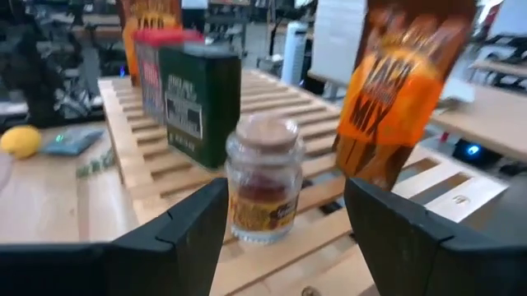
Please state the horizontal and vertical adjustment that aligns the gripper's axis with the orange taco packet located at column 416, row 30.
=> Right 3.1 inches, up 2.6 inches.
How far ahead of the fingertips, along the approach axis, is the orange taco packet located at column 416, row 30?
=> About 2.8 inches.
